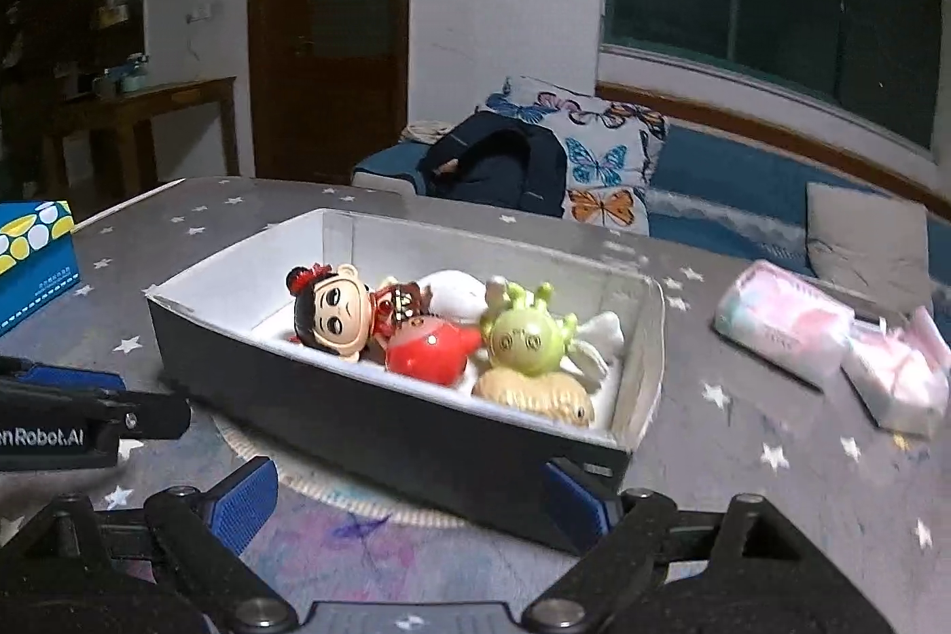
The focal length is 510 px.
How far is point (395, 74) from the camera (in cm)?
202.9
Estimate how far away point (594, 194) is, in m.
1.518
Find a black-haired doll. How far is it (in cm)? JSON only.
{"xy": [334, 314], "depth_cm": 31.9}
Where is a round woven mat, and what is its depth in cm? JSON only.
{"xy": [314, 484], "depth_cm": 26.3}
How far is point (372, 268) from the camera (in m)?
0.429
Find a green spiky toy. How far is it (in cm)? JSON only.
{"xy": [528, 334], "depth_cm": 30.2}
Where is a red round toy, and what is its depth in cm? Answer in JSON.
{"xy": [433, 351], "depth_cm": 29.3}
